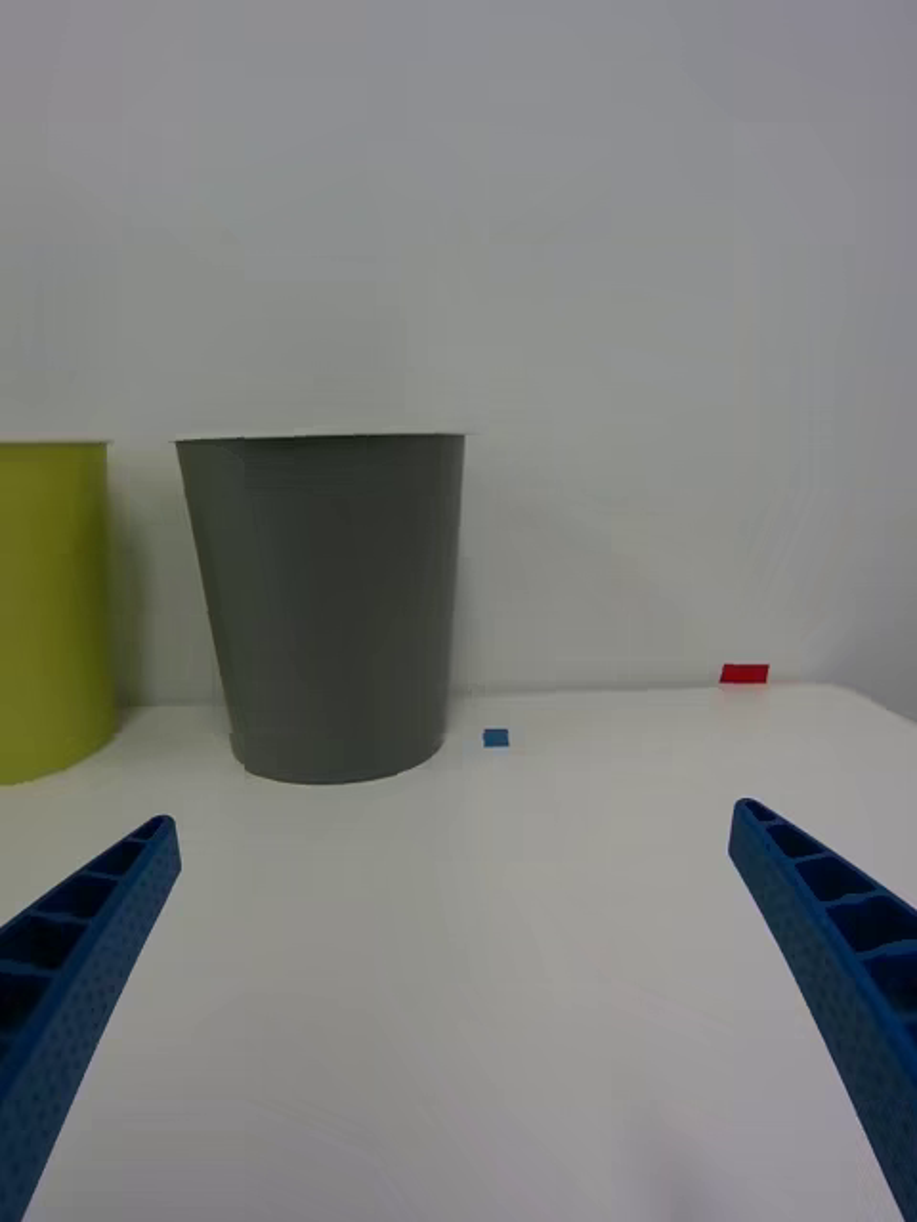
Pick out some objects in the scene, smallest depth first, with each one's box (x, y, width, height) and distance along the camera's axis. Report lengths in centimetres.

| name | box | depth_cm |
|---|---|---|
| gray bucket | [178, 433, 286, 350] | 45.7 |
| yellow-green bucket | [0, 443, 117, 340] | 51.7 |
| blue tape piece | [483, 727, 27, 21] | 58.0 |
| red tape piece | [720, 664, 50, 20] | 70.3 |

